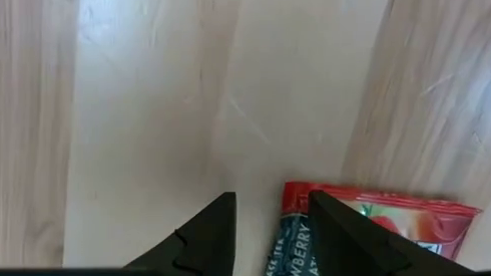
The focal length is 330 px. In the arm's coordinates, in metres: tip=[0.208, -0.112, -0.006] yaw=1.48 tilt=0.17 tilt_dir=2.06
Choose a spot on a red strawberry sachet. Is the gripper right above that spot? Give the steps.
Red strawberry sachet: at (298, 272)
Spot straight below the gripper: (271, 200)
Gap right in the picture: about 0.011 m
Gap up in the picture: about -0.028 m
Picture right, in the arm's axes = (cos(yaw), sin(yaw)) = (cos(1.48), sin(1.48)) = (0.091, 0.996)
Picture up, in the arm's axes = (-sin(yaw), cos(yaw)) = (-0.996, 0.091)
Move = gap right * picture right + gap up * picture up = 0.011 * (0.091, 0.996) + (-0.028) * (-0.996, 0.091) = (0.029, 0.008) m
Target = tip + move = (0.208, -0.112) + (0.029, 0.008) = (0.237, -0.104) m
Length of the move = sqrt(0.029^2 + 0.008^2) = 0.030 m
Lined up (within 0.02 m)? 0.030 >= 0.02, so no
